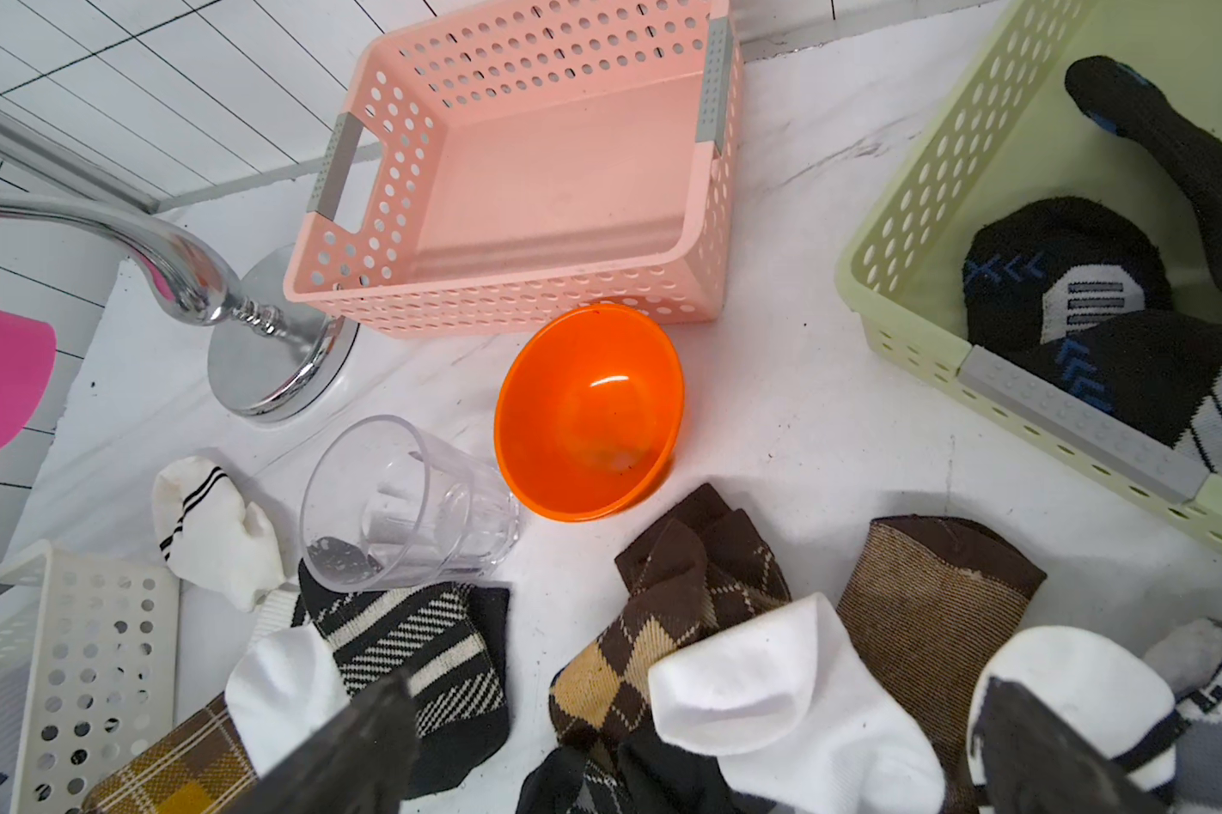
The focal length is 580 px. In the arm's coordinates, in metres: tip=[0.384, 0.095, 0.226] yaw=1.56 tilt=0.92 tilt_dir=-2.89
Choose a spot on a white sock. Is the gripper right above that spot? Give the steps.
White sock: at (772, 699)
Where the gripper would land: (823, 683)
Offset right in the image ≈ -0.022 m
Offset up in the image ≈ -0.006 m
Image right, in the arm's axes = (cos(yaw), sin(yaw)) = (cos(1.56), sin(1.56)) = (0.011, 1.000)
Image up, in the arm's axes = (-sin(yaw), cos(yaw)) = (-1.000, 0.011)
Move = offset right × image right + offset up × image up = -0.022 × (0.011, 1.000) + (-0.006) × (-1.000, 0.011) = (0.006, -0.022) m
Goal = tip + move = (0.384, 0.095) + (0.006, -0.022) = (0.390, 0.073) m
Distance to move = √(0.006² + (-0.022)²) = 0.023 m
Lined up (within 0.02 m)? 0.023 ≥ 0.02, so no
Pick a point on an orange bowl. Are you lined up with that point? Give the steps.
Orange bowl: at (589, 416)
Where the gripper would land: (823, 683)
Offset right in the image ≈ -0.132 m
Offset up in the image ≈ 0.131 m
Image right, in the arm's axes = (cos(yaw), sin(yaw)) = (cos(1.56), sin(1.56)) = (0.011, 1.000)
Image up, in the arm's axes = (-sin(yaw), cos(yaw)) = (-1.000, 0.011)
Move = offset right × image right + offset up × image up = -0.132 × (0.011, 1.000) + 0.131 × (-1.000, 0.011) = (-0.132, -0.131) m
Goal = tip + move = (0.384, 0.095) + (-0.132, -0.131) = (0.252, -0.036) m
Distance to move = √((-0.132)² + (-0.131)²) = 0.186 m
Lined up (within 0.02 m)? 0.186 ≥ 0.02, so no
